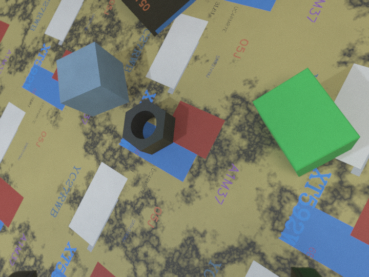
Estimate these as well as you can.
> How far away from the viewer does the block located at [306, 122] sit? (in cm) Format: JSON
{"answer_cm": 17.7}
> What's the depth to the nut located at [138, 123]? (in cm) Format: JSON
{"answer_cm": 26.2}
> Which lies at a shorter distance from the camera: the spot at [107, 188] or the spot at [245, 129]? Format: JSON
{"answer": "spot at [245, 129]"}
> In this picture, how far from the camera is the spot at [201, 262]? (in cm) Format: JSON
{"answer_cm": 22.7}
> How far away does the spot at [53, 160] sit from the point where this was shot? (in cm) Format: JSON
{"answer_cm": 30.4}
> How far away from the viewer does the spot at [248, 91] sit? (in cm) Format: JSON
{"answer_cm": 24.0}
